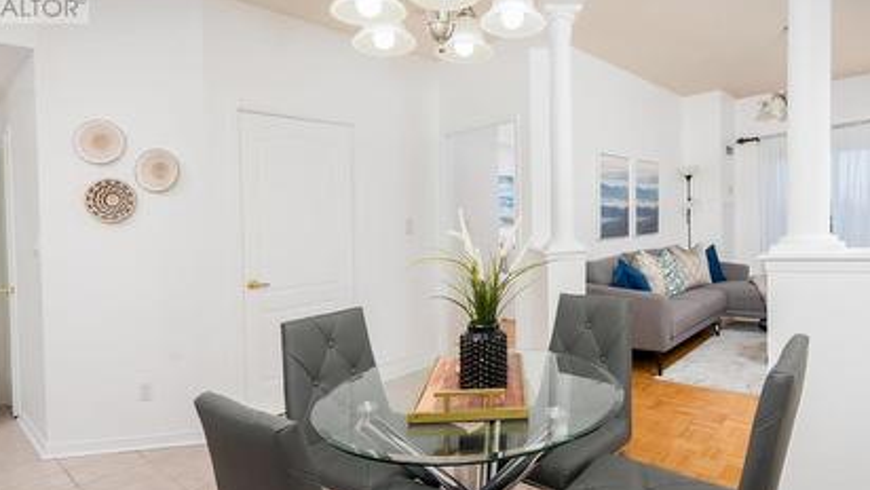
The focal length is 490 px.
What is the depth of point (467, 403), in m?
1.467
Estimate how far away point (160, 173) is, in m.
2.703
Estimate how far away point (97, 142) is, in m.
2.611
